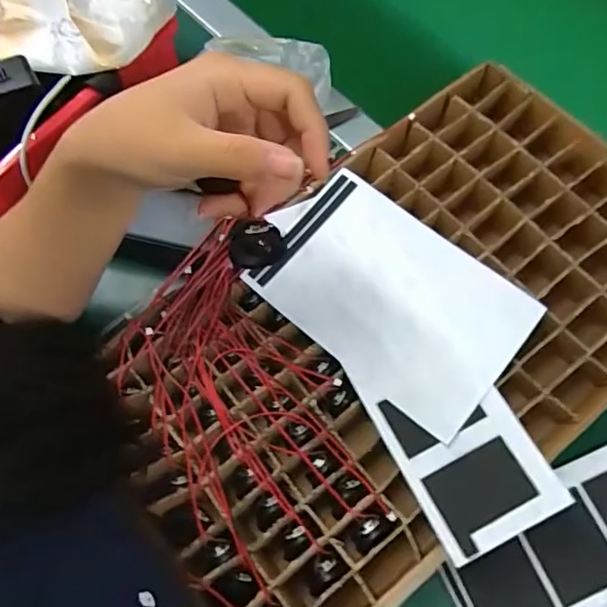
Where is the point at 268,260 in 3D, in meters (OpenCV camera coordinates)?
(-0.019, -0.023, 0.287)

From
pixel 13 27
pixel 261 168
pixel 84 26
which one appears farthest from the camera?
pixel 13 27

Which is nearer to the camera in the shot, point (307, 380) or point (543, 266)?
point (307, 380)

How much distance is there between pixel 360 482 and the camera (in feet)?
1.131

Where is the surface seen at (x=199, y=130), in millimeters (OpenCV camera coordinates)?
(-44, -72, 217)

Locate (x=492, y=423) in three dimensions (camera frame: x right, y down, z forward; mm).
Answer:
(121, 77, 350)

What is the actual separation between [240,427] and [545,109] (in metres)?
0.356

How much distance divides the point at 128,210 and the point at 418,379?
0.216 meters

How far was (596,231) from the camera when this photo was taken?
409 mm

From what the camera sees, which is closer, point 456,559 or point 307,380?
point 456,559

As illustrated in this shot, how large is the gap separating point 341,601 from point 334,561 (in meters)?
0.026

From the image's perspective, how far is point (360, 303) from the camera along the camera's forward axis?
390mm

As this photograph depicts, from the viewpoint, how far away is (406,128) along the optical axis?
1.428 ft

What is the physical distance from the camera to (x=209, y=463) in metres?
0.348

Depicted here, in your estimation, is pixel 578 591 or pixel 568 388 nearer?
pixel 578 591

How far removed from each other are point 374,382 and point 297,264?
104mm

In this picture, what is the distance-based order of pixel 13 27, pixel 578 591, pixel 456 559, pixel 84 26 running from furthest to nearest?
pixel 13 27 → pixel 84 26 → pixel 578 591 → pixel 456 559

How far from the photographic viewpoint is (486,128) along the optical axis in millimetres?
436

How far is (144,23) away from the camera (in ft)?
1.331

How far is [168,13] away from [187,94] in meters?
0.270

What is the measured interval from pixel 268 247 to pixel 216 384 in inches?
5.07

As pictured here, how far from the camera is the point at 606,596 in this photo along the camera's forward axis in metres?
0.359

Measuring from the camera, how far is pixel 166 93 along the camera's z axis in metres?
0.221
